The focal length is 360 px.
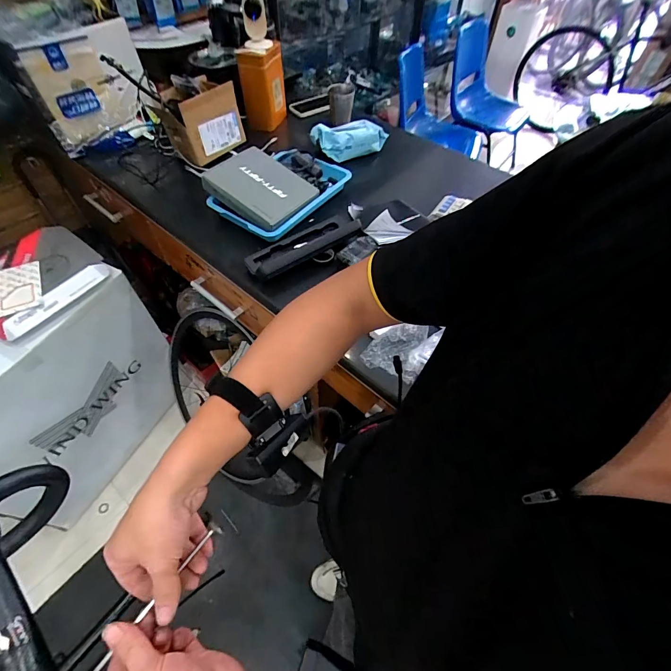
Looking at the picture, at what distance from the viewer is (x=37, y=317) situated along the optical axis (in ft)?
3.014

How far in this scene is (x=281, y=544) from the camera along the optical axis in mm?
1236

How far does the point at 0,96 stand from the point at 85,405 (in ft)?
3.066

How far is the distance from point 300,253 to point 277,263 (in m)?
0.059

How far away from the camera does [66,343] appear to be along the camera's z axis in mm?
993

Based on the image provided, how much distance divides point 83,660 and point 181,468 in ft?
3.969

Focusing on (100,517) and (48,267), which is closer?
(48,267)

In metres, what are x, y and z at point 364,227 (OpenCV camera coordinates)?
(0.067, -0.252, 0.839)

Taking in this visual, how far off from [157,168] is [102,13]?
1.841 feet

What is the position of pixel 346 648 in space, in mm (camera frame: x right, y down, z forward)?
(14, 425, 488)

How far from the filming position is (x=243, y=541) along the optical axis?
1.217 m

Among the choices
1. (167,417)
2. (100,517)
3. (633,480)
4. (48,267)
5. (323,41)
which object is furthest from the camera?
(323,41)

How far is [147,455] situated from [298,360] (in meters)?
1.402

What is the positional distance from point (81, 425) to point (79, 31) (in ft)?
3.828

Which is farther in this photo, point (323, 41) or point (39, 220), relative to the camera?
point (323, 41)

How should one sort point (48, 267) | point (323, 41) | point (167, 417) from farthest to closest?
point (323, 41), point (167, 417), point (48, 267)

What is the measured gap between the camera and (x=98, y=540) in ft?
4.174

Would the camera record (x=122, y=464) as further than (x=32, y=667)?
Yes

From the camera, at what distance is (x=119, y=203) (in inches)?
43.51

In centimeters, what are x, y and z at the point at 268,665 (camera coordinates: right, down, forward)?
(-20.0, 97.7, 106.4)

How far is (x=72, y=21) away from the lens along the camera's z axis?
3.513 feet

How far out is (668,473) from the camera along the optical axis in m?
0.148

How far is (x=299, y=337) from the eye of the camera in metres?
0.351
